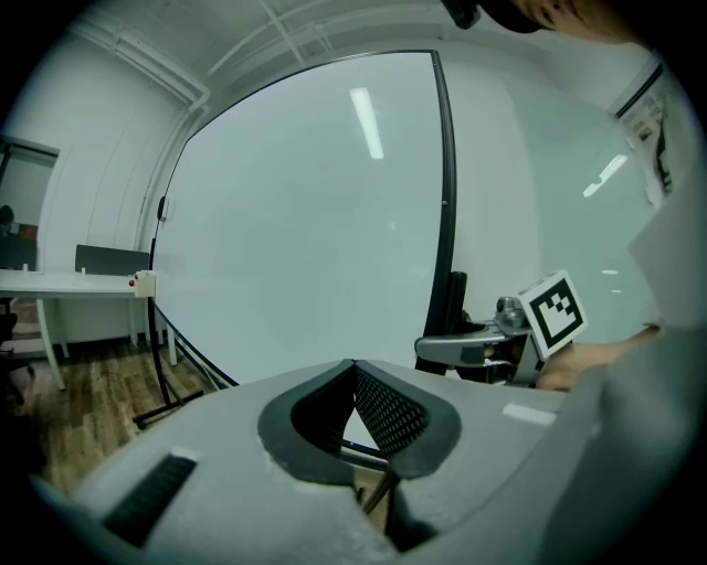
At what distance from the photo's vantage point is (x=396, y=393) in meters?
0.071

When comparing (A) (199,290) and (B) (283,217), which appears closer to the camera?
(B) (283,217)

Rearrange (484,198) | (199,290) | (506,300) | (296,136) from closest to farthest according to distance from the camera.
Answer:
(506,300) → (296,136) → (199,290) → (484,198)

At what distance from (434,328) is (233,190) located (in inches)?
21.25

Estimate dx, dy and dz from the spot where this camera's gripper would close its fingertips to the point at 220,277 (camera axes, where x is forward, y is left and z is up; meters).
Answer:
(0.246, 0.348, 0.060)

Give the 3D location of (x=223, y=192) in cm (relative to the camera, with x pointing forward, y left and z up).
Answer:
(36.3, 36.5, 24.6)

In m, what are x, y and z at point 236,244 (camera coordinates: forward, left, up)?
(0.340, 0.276, 0.084)

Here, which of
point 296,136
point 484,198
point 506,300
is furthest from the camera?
point 484,198

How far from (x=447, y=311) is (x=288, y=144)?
18.54 inches

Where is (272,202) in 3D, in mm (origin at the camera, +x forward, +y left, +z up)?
(325, 181, 171)

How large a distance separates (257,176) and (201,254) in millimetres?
282

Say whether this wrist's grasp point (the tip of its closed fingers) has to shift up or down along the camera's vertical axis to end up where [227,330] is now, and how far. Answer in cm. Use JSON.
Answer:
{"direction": "down", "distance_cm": 7.2}

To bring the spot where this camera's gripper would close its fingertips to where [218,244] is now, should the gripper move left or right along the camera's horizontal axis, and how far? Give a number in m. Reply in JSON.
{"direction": "left", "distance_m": 0.363}

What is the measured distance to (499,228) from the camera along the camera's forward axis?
1.816 feet

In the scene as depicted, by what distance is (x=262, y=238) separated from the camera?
328mm

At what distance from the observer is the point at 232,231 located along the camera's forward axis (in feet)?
1.132

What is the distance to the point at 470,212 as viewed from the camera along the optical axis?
59.1cm

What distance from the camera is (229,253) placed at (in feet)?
1.135

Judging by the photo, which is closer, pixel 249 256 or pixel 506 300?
pixel 506 300

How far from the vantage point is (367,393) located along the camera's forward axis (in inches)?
3.70

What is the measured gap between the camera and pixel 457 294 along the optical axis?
204 mm

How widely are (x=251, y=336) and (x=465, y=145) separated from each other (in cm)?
112.5

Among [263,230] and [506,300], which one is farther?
[263,230]

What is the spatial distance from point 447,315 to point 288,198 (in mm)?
367

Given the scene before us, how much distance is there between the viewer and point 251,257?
0.331 m

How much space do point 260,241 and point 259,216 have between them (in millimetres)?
58

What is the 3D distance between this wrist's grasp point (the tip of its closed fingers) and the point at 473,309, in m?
0.667
